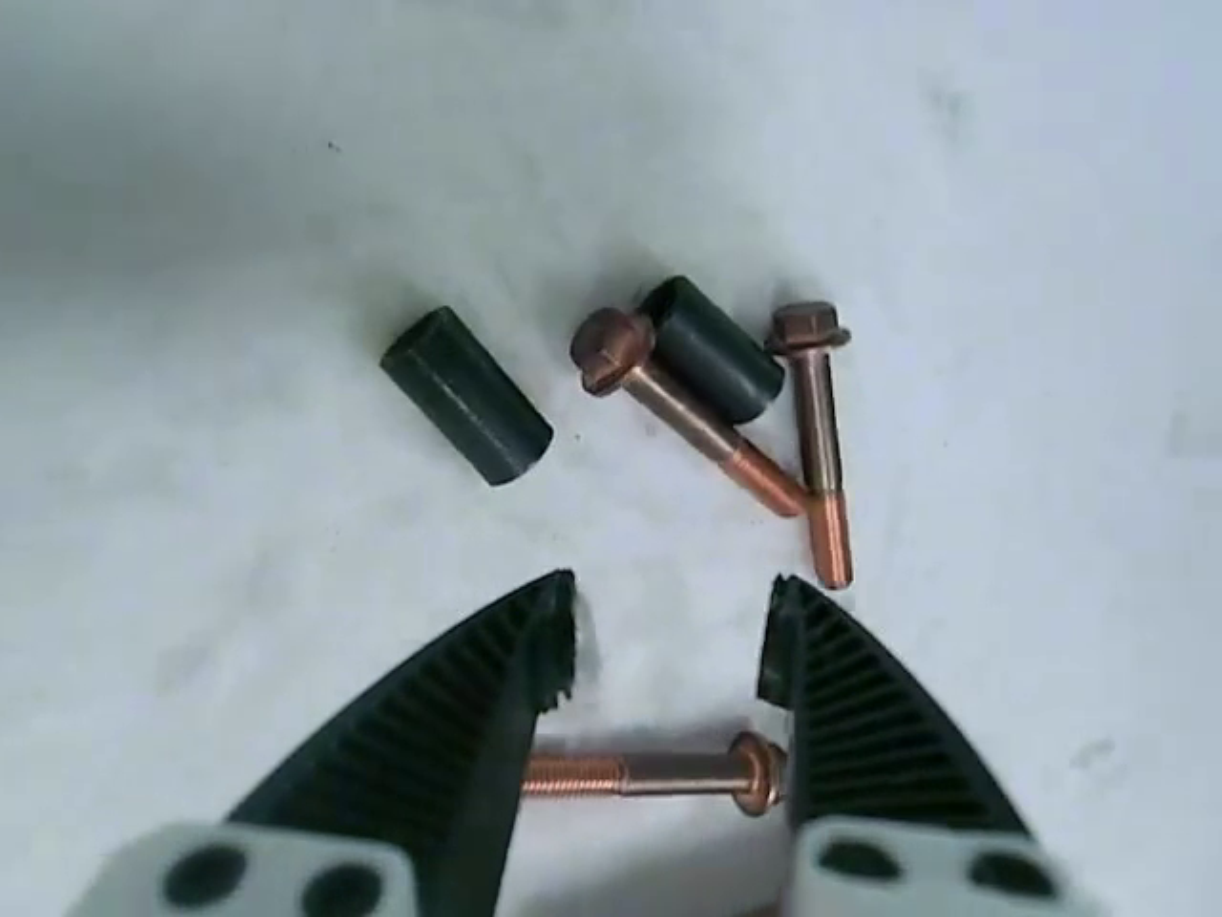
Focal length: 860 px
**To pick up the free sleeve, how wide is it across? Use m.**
0.017 metres

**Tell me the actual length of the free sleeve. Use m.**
0.037 metres

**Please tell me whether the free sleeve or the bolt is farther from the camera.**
the bolt

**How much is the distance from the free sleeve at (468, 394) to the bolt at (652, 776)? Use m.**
0.107 metres

